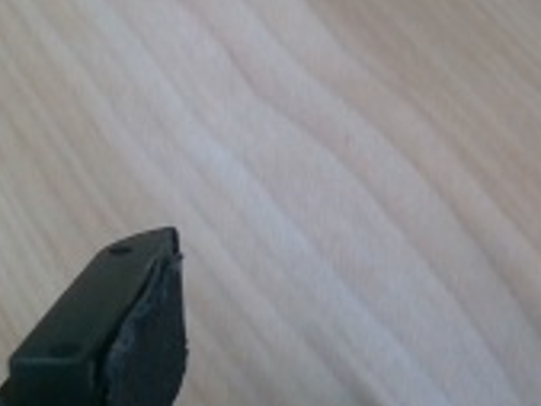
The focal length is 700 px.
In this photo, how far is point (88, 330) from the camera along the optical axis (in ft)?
0.23

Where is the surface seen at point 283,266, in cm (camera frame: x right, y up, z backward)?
(0.3, -1.3, -14.6)

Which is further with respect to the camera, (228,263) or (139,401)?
(228,263)

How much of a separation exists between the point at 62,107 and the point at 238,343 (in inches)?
2.56

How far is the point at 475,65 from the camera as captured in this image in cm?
18.0

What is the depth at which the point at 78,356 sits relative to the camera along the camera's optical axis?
0.07 metres

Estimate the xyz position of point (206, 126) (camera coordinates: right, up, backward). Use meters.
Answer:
(-0.014, 0.017, -0.159)

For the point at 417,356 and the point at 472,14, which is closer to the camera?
the point at 417,356

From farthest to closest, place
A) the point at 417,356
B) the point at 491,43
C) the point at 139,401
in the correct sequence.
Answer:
the point at 491,43
the point at 417,356
the point at 139,401

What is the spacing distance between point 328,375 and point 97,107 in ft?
0.25

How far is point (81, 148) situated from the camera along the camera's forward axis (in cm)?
15.2

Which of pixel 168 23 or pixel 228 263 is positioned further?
pixel 168 23

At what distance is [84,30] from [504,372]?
4.79 inches

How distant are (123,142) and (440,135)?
7.4cm

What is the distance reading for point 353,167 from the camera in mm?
160

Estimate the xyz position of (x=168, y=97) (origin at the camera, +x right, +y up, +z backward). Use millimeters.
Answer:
(-23, 24, -161)

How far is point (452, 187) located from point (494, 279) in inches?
0.95

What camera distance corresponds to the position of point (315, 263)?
0.15 metres

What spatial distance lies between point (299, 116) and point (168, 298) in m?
0.08

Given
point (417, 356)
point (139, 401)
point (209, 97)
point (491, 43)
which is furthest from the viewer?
point (491, 43)

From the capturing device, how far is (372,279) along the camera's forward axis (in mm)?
147

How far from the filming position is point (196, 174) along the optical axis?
153mm

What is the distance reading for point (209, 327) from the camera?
138 millimetres
